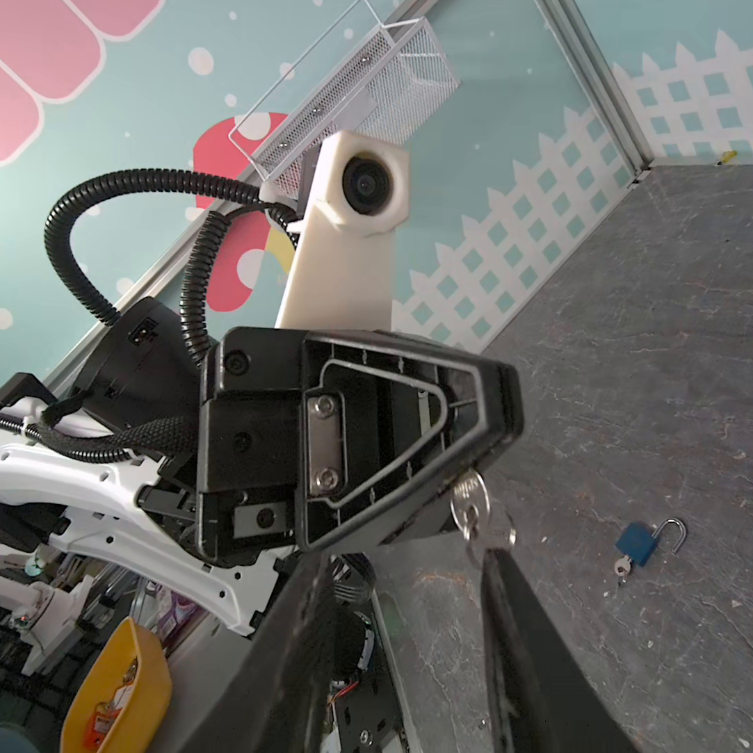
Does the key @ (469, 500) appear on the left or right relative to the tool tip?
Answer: Right
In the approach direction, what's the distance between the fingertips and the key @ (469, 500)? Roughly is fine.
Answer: Around 3 cm
